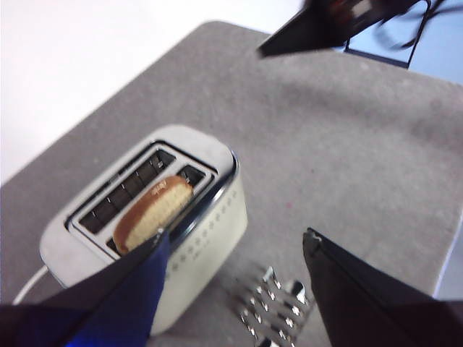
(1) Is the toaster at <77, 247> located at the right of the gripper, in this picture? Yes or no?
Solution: No
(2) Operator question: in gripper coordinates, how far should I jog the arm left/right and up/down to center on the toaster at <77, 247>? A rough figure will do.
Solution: Left: 18 cm and down: 14 cm
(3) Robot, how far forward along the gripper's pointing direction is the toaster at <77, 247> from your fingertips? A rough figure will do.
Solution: 21 cm
